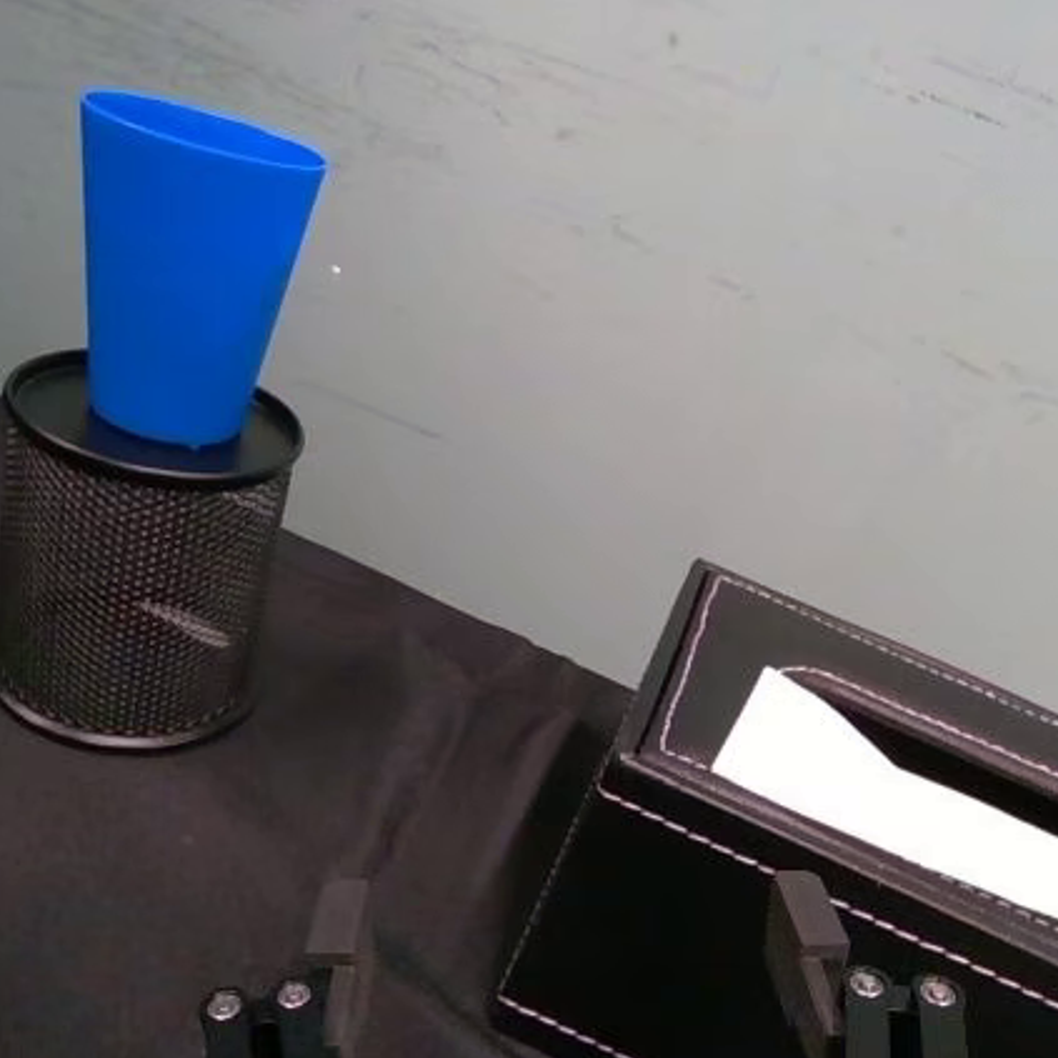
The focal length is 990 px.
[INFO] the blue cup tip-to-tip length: 93 millimeters
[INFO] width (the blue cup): 51 millimeters
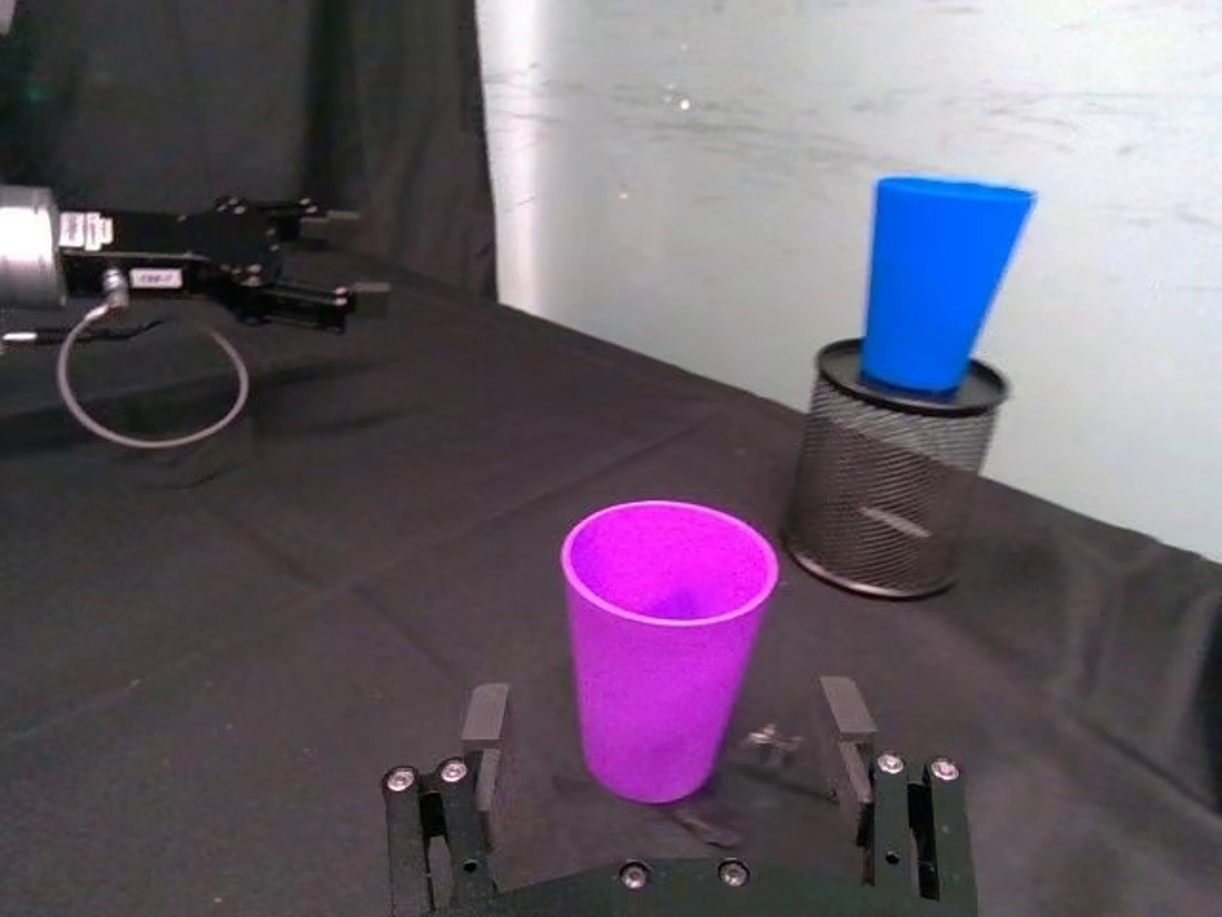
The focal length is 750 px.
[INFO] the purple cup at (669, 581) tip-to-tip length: 95 millimeters
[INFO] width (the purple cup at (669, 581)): 53 millimeters
